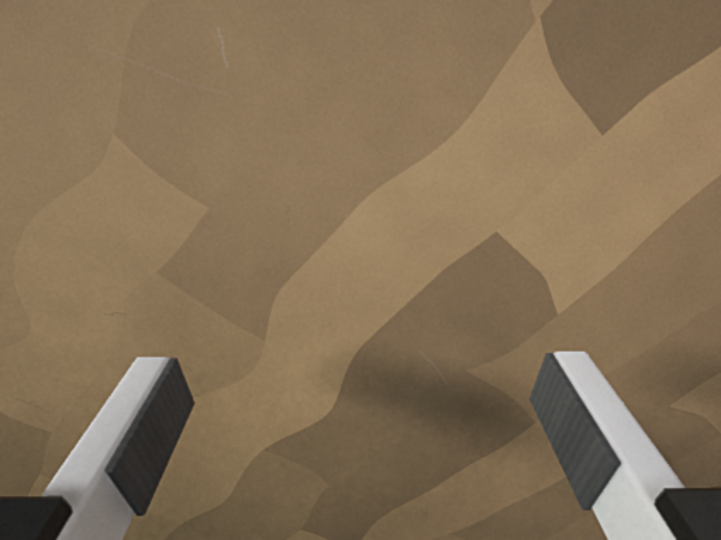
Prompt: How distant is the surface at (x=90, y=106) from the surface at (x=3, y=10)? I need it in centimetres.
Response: Somewhere around 2.6 cm.

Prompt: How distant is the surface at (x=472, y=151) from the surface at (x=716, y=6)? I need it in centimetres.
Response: Somewhere around 6.6 cm.

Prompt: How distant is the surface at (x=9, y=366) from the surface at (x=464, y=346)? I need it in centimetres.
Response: Somewhere around 16.8 cm.

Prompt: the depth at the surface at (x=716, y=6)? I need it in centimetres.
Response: Estimated at 9.0 cm.

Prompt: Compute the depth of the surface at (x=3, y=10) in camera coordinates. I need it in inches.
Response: Its depth is about 3.5 in.

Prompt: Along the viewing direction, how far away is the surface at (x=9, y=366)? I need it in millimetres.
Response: 134 mm.

